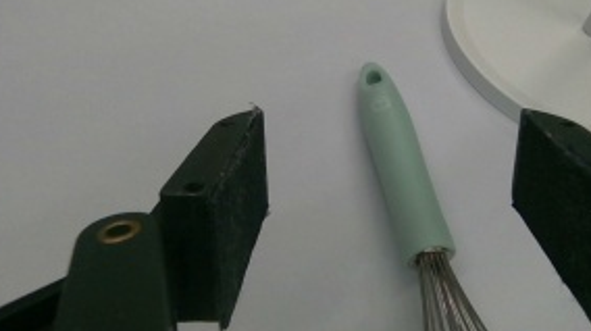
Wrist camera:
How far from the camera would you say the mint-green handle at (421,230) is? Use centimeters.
about 18.4 centimeters
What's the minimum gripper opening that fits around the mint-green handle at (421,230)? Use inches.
about 0.8 inches
